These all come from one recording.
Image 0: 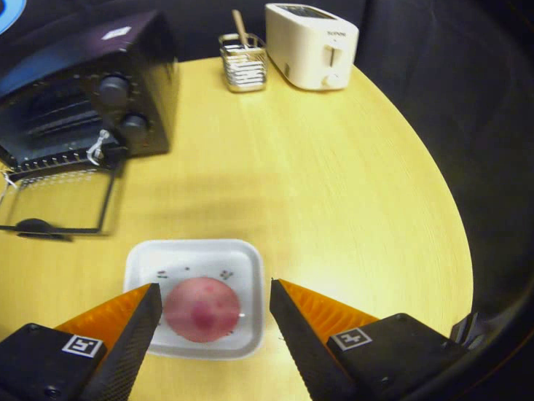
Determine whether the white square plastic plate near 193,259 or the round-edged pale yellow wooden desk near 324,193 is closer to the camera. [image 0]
The white square plastic plate.

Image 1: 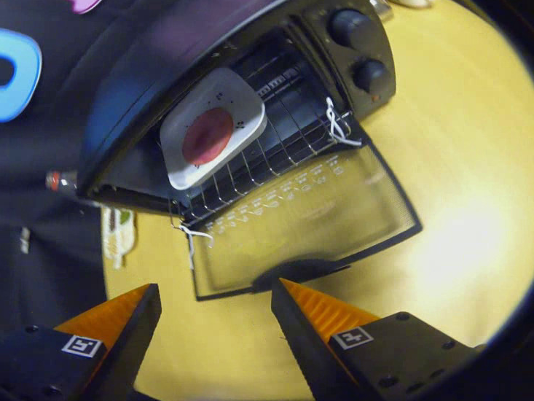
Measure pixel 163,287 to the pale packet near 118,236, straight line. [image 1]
Approx. 18.4 centimeters.

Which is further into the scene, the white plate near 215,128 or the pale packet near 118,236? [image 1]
The pale packet.

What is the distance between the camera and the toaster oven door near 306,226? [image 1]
Approx. 26.8 centimeters.

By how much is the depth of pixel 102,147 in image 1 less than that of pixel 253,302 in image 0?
7.8 centimeters.

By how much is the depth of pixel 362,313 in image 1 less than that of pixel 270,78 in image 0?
32.4 centimeters.

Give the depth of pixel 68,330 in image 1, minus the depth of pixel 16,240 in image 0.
-16.3 centimeters.

